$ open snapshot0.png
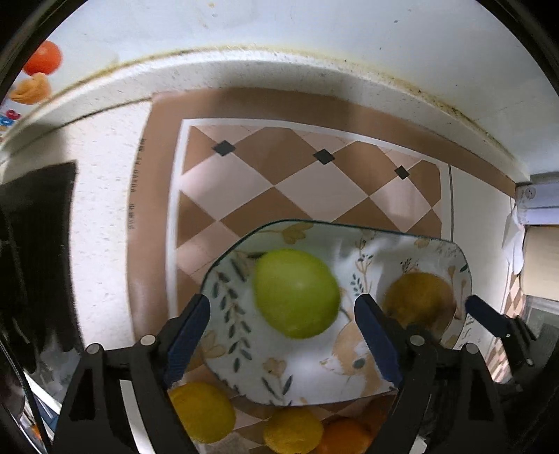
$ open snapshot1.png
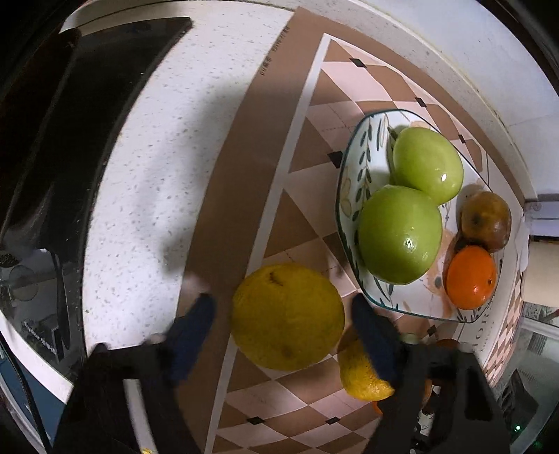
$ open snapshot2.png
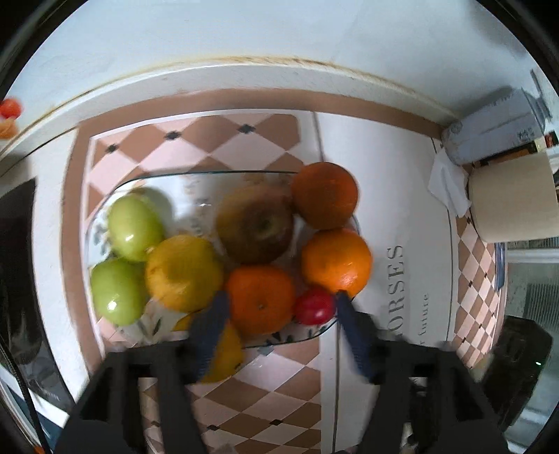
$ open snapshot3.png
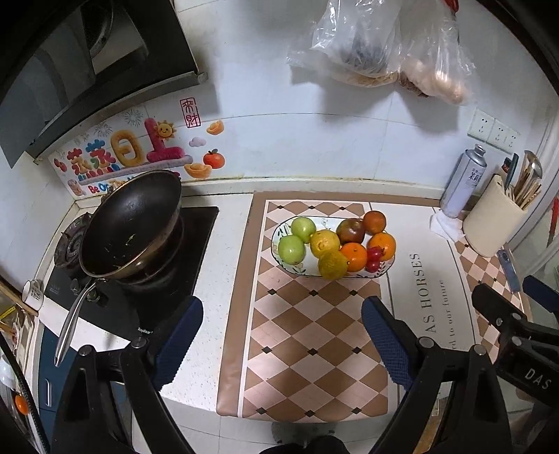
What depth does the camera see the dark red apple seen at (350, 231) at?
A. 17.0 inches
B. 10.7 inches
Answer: A
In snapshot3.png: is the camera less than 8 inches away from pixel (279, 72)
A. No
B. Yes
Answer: A
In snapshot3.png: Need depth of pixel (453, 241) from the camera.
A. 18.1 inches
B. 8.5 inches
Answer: A
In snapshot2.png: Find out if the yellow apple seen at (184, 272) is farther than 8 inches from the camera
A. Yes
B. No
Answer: B
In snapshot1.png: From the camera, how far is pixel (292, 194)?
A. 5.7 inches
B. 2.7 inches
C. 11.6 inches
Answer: A
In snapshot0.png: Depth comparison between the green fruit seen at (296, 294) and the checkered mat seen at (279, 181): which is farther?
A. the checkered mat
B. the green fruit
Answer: A
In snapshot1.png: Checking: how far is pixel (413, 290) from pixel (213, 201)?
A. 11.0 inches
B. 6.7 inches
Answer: B
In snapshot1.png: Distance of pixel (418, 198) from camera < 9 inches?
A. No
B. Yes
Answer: B
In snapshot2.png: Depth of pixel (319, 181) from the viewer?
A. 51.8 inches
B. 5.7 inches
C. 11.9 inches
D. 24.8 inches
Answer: B
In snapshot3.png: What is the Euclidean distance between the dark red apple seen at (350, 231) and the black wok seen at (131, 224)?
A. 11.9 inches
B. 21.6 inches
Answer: B
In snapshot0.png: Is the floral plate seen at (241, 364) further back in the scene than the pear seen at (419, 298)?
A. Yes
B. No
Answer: A
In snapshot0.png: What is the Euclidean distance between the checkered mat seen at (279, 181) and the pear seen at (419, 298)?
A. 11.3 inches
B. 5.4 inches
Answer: B
